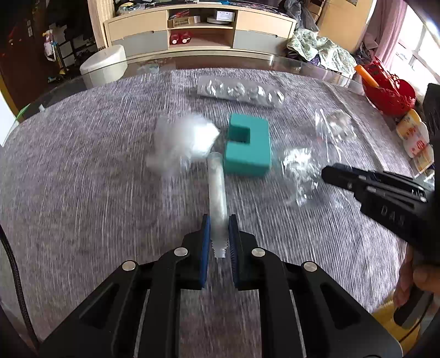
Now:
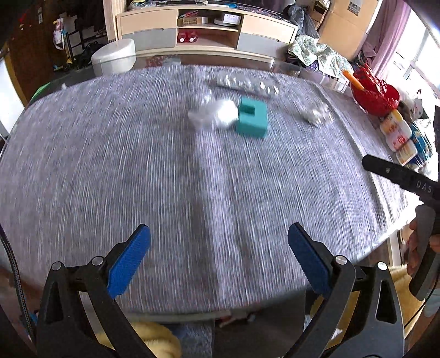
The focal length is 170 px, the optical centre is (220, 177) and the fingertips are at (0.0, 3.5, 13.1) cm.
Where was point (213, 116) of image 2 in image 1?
[181, 151]
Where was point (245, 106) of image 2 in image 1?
[236, 127]
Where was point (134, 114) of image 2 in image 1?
[91, 151]
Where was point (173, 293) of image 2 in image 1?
out of view
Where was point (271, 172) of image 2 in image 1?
[275, 235]
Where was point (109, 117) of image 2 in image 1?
[67, 156]
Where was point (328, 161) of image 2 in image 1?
[351, 197]
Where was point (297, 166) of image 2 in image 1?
[313, 216]
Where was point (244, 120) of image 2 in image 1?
[233, 155]
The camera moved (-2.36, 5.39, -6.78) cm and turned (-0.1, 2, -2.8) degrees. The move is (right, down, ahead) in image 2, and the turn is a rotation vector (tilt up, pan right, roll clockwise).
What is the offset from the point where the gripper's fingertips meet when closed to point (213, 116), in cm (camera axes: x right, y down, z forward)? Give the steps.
Same point in image 1: (181, 151)
Lens distortion: small
Corrected for the turn = (181, 151) rotated by (0.1, -2, 2.8) degrees = (176, 148)
Parallax in x = 176 - 213 = -37 px
Pixels from centre = 176 - 220 = -44 px
Depth = (focal length · move right - pixels from centre · move ahead) / parallax = (170 · (-2.36) - (-44) · (-6.78)) / (-37) = (-401.2 - 298.32) / (-37) = -699.52 / (-37) = 18.9 cm
Right of the camera ≈ -0.8 cm
Down from the camera ≈ -7.1 cm
From the fingertips = (right, down, depth) - fingertips = (-0.8, -7.1, 18.9) - (0.0, 3.5, 13.1) = (-0.8, -10.6, 5.8) cm
Between the fingers? no
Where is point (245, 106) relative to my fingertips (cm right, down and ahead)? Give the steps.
Same point in image 1: (236, 127)
Lens distortion: too large to triangulate
Estimated depth ≈ 22.3 cm
Right of the camera ≈ 3.5 cm
Down from the camera ≈ -10.0 cm
From the fingertips = (right, down, depth) - fingertips = (3.5, -10.0, 22.3) - (0.0, 3.5, 13.1) = (3.5, -13.5, 9.2) cm
Between the fingers? no
